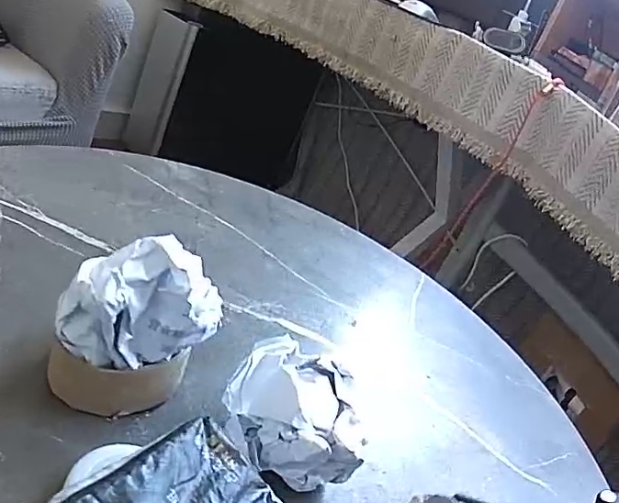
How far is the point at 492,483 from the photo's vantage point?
246mm

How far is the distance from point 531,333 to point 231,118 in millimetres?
986

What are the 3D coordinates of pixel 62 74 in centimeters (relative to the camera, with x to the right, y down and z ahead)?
(-42.3, -34.5, 94.0)

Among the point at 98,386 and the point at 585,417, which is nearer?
the point at 98,386

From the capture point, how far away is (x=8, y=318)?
19.2 cm

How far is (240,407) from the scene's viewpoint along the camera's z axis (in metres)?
0.180

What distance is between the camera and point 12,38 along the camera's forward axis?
103.6 cm

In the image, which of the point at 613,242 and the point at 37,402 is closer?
the point at 37,402

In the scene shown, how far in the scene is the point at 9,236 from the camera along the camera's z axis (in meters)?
0.236

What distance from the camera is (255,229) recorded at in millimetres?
346

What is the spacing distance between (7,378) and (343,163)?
156.9cm

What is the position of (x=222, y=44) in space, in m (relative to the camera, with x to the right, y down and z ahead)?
(-0.200, -0.567, 1.459)

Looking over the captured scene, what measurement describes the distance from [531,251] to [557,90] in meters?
0.418

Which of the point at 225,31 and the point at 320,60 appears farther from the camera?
the point at 225,31

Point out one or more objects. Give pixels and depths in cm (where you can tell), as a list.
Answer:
- cardboard tape ring [118,385]
- loose crumpled paper ball [293,412]: 17.1 cm
- long cloth-covered desk [518,86]: 85.1 cm

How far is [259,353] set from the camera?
0.193 m

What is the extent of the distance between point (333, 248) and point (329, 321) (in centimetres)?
9.1

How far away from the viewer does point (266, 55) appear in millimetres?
1551
